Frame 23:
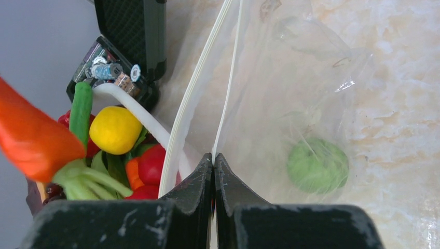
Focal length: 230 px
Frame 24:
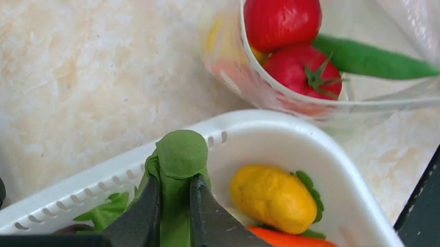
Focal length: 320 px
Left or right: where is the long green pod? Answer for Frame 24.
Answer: right
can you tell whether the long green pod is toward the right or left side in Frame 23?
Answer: left
